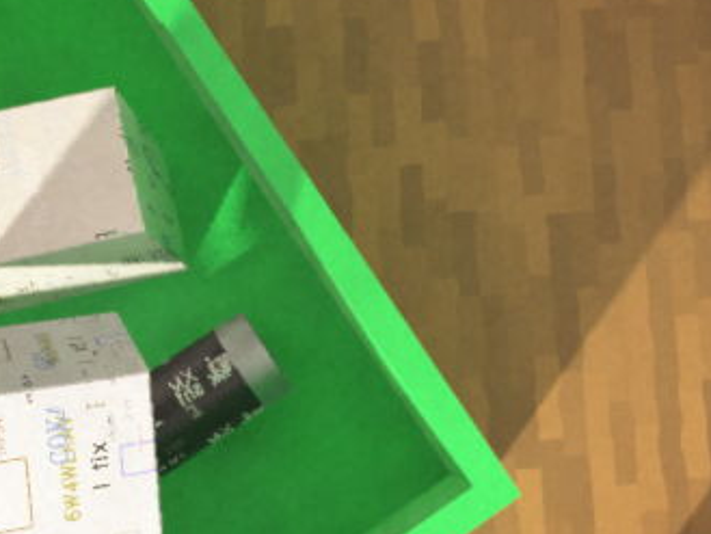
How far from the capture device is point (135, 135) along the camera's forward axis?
26.00 inches

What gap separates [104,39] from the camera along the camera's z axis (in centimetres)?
77.9

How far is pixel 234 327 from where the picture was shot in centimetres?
72.7

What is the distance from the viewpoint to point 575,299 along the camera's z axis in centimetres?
76.7
